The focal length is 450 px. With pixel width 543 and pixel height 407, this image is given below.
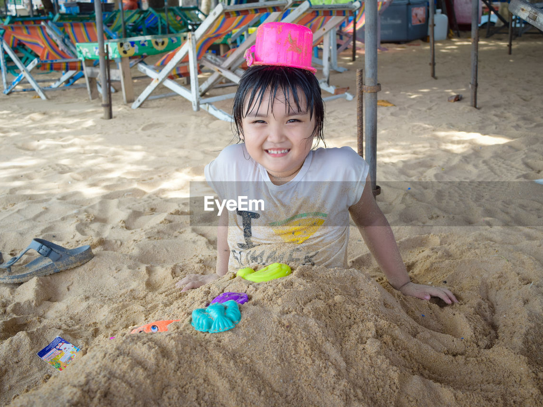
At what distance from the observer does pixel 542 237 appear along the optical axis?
2.33m

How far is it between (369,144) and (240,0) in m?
5.53

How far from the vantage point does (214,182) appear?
5.91 feet

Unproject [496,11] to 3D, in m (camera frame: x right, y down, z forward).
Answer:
(5.37, -4.58, 10.66)

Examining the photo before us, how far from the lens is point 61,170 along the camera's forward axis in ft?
12.7

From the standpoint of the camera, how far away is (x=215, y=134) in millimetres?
4854

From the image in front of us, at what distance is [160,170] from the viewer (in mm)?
3838

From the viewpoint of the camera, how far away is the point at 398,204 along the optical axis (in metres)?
2.96

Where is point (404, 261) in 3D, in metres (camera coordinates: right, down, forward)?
(0.67, 0.29, 2.25)

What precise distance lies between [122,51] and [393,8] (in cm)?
814

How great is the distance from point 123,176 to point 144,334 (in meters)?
2.73

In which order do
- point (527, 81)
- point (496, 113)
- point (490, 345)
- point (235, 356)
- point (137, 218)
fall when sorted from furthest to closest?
point (527, 81)
point (496, 113)
point (137, 218)
point (490, 345)
point (235, 356)

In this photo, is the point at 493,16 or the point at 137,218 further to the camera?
the point at 493,16

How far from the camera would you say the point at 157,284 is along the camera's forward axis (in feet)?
7.04

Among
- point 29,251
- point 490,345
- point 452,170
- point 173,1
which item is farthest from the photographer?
point 173,1

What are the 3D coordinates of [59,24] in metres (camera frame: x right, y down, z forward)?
(-3.43, -2.91, 7.39)

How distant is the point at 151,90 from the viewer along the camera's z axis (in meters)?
5.99

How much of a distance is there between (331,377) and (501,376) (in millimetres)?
538

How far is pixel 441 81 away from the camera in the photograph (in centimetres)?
690

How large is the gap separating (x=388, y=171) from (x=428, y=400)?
2660mm

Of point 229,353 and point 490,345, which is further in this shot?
point 490,345

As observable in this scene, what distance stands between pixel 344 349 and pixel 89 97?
269 inches
